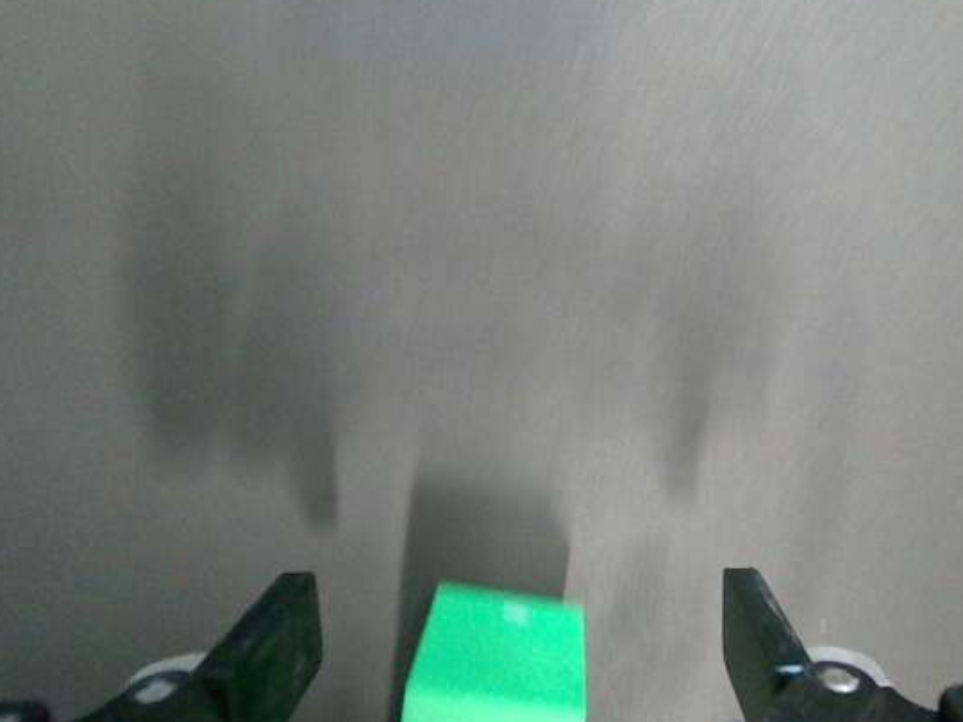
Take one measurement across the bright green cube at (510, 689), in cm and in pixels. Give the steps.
True span ≈ 3.6 cm
Edges: (410, 677), (584, 699)
Span in the image = √((584 − 410)² + (699 − 677)²) = 175 px
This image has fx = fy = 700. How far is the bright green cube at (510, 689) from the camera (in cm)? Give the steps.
Depth = focal length × true span / span in the image = 700 × 3.6 / 175 = 14.4 cm
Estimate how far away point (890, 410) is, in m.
0.184
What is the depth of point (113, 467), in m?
0.171
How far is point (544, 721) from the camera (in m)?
0.139
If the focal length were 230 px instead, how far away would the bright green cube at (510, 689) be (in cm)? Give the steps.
Depth = focal length × true span / span in the image = 230 × 3.6 / 175 = 4.7 cm
